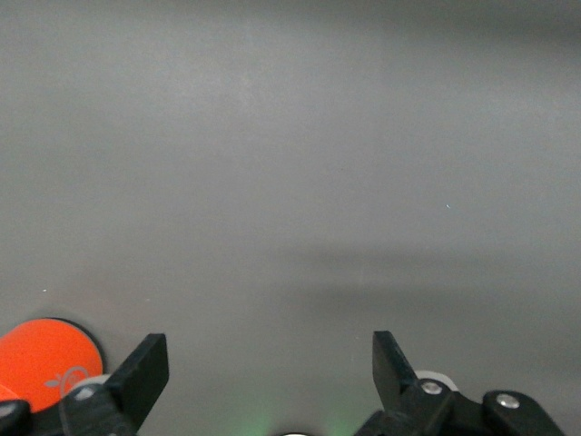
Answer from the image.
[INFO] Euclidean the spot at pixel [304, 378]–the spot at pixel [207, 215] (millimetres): 355
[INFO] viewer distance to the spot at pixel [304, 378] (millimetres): 663
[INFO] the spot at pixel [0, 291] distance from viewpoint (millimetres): 635
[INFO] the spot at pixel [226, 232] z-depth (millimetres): 611
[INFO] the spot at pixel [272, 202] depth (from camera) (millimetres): 600
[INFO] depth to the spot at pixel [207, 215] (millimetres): 606
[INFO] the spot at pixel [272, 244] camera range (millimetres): 614
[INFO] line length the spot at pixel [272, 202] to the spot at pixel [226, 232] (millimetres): 96
